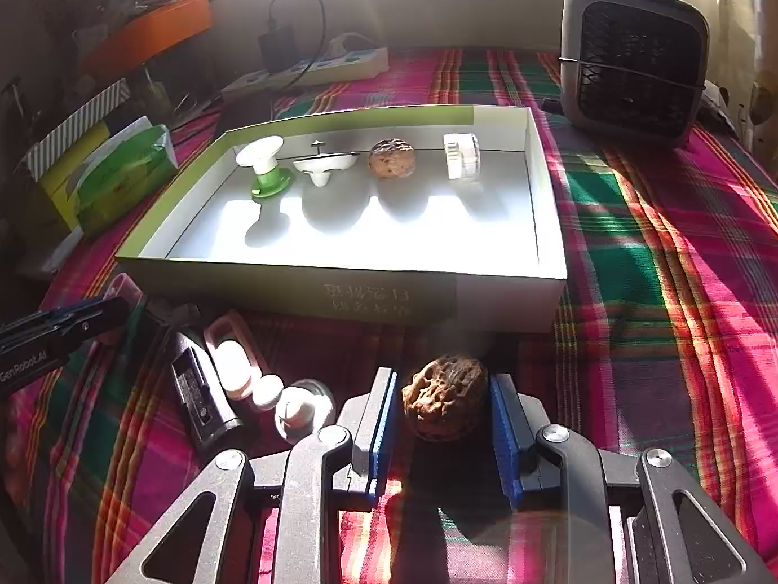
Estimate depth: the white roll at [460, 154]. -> About 19.1 centimeters from the camera.
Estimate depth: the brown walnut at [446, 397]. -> About 10.1 centimeters from the camera.
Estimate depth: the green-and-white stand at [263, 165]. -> About 20.4 centimeters from the camera.
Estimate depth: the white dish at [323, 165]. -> About 20.2 centimeters from the camera.
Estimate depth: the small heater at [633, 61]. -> About 18.7 centimeters from the camera.
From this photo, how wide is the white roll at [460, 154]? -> I'd estimate 2.0 centimeters.
